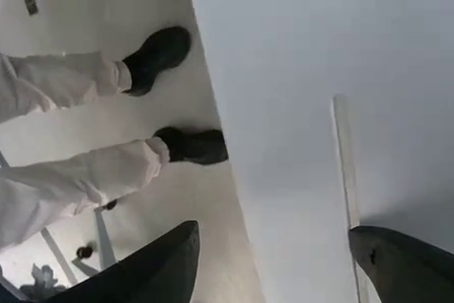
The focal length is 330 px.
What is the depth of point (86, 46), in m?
1.168
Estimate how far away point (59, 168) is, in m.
0.756
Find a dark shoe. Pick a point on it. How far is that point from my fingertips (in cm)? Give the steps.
Where the fingertips would meet: at (292, 239), depth ≈ 10.9 cm
Dark shoe: at (163, 51), depth ≈ 99.4 cm
Forward = object depth - fingertip depth = 99.4 - 10.9 = 88.5 cm
Right of the fingertips ≈ -30.3 cm
Down from the fingertips ≈ -42.1 cm
Total distance = √(forward² + right² + down²) = √(88.5² + (-30.3)² + (-42.1)²) = 102.6 cm
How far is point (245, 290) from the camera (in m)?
1.267
